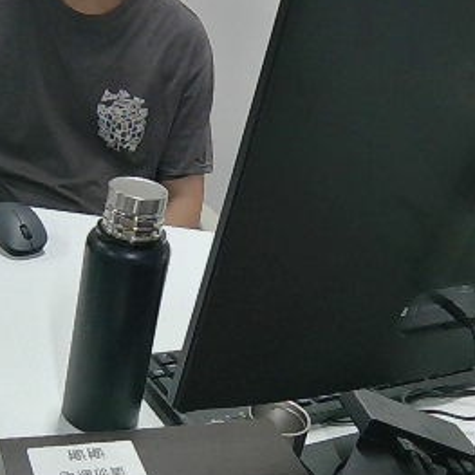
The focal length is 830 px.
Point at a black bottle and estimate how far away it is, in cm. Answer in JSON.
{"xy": [127, 251], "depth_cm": 66.7}
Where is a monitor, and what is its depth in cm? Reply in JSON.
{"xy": [445, 100], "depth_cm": 52.1}
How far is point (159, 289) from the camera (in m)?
0.700
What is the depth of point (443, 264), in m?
0.618
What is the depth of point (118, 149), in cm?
137.6
